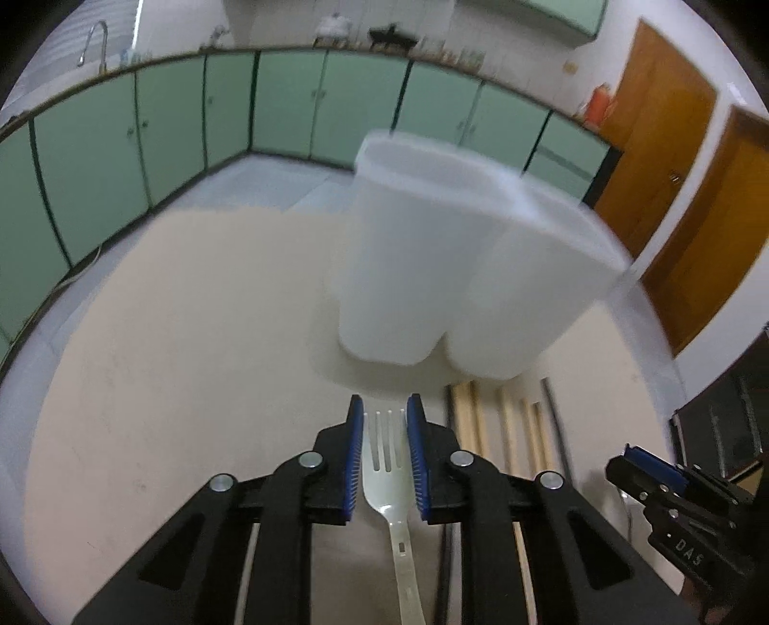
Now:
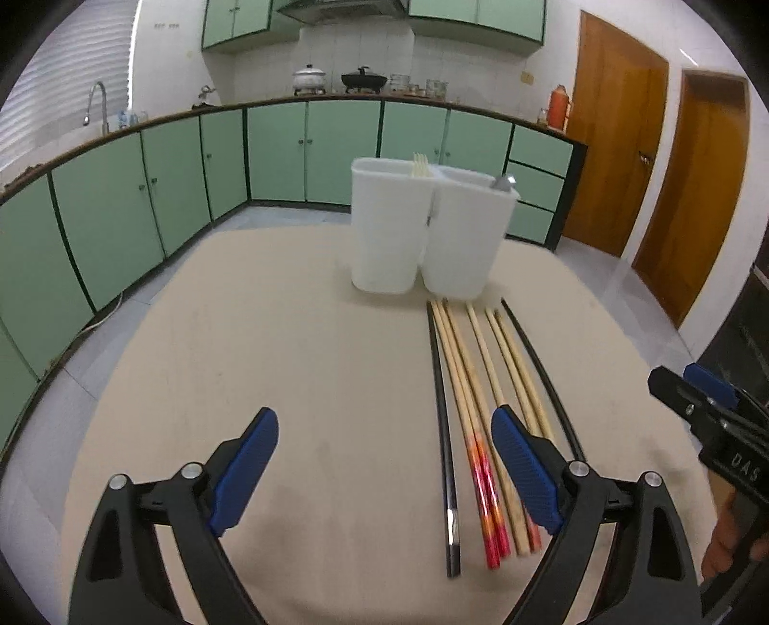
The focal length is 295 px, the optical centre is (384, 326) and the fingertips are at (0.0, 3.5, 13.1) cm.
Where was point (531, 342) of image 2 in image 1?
[570, 452]
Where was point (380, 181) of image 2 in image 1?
[405, 196]
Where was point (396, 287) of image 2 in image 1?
[403, 356]
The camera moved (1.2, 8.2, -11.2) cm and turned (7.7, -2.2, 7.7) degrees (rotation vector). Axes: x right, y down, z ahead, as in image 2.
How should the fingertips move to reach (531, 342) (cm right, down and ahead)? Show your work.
Match in image 1: (570, 452)
Lens distortion: too large to triangulate
Depth by eye: about 26.7 cm
Right of the camera: about 14.7 cm
Down from the camera: about 1.6 cm
From the fingertips = (right, down, depth) - fingertips = (14.7, 1.6, 26.7) - (0.0, 3.5, 13.1) = (14.7, -1.9, 13.6) cm
Between the fingers? no
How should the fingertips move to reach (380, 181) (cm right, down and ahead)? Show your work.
Match in image 1: (405, 196)
Lens distortion: too large to triangulate
Depth by eye: about 21.9 cm
Right of the camera: about -0.3 cm
Down from the camera: about -11.8 cm
From the fingertips = (right, down, depth) - fingertips = (-0.3, -11.8, 21.9) - (0.0, 3.5, 13.1) = (-0.3, -15.3, 8.8) cm
Between the fingers? no
